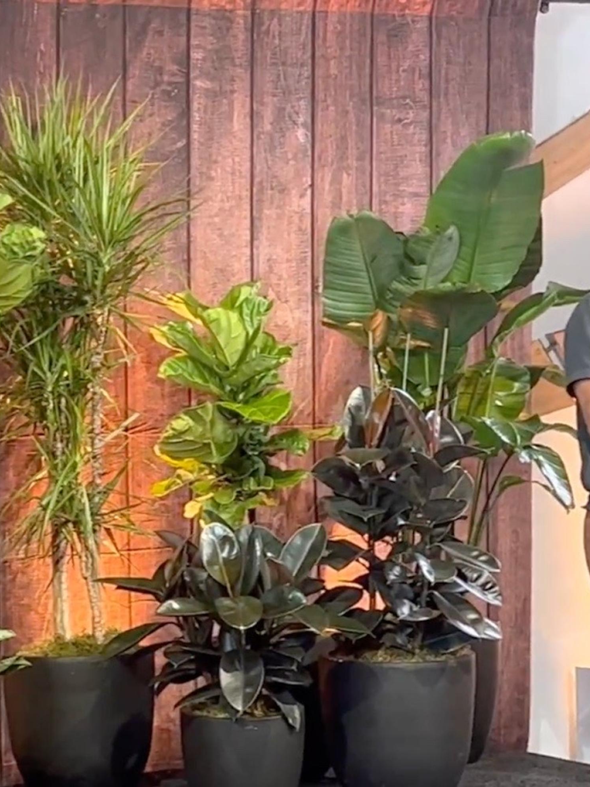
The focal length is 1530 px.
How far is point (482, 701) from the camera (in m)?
4.121
